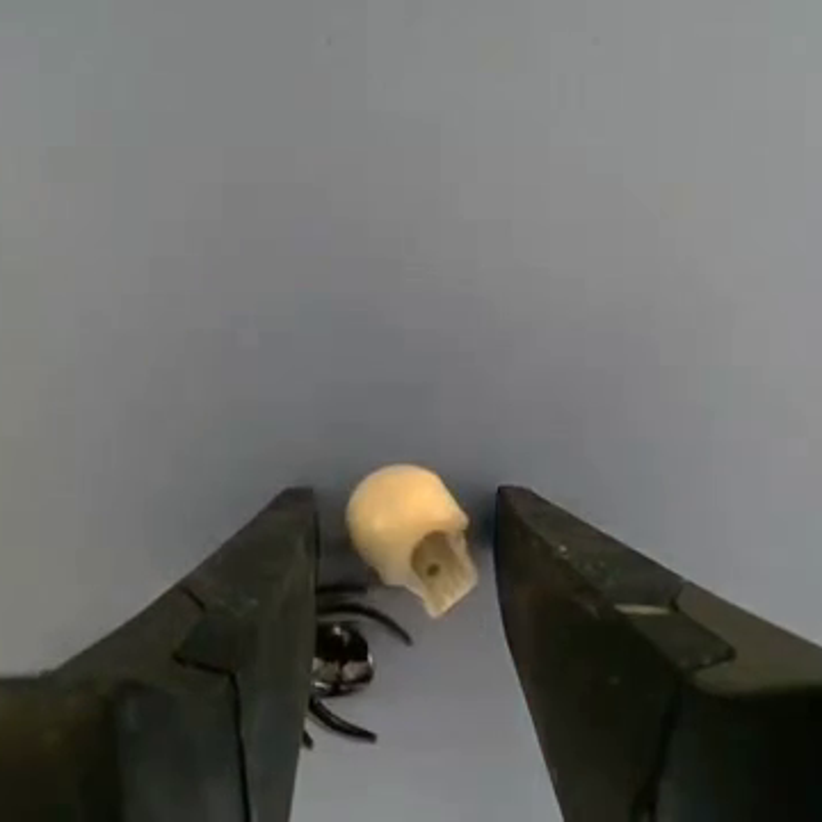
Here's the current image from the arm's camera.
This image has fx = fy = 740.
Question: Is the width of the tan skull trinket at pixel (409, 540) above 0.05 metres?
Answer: No.

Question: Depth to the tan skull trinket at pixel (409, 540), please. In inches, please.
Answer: 4.0 inches.

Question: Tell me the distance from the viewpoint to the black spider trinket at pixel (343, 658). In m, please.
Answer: 0.117 metres.

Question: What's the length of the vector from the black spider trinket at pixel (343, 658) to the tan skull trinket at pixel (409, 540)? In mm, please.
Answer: 29 millimetres.

